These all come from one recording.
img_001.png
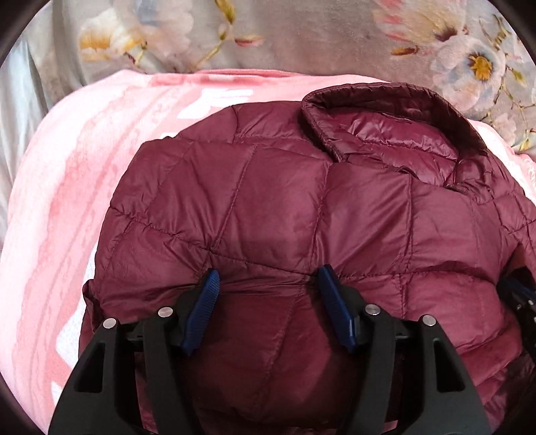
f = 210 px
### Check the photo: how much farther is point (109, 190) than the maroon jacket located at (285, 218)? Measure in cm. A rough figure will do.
5cm

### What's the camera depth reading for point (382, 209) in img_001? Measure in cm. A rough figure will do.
12cm

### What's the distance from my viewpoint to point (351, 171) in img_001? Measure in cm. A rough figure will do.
13cm

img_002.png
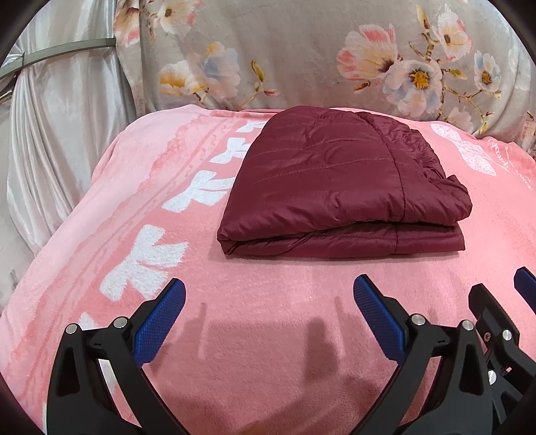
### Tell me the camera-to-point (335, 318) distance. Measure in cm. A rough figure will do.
13cm

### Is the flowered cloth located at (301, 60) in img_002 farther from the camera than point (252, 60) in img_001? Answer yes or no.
yes

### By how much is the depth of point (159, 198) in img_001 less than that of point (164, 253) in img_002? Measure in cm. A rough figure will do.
7cm

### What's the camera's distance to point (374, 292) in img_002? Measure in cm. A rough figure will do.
9cm

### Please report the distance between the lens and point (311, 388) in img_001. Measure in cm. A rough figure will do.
7cm

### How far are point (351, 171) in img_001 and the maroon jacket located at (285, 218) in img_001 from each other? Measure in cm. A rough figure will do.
6cm

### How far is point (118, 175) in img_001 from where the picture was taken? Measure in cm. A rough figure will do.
19cm

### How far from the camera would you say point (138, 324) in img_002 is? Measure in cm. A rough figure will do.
6cm

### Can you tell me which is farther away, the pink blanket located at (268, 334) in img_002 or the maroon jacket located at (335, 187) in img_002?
the maroon jacket

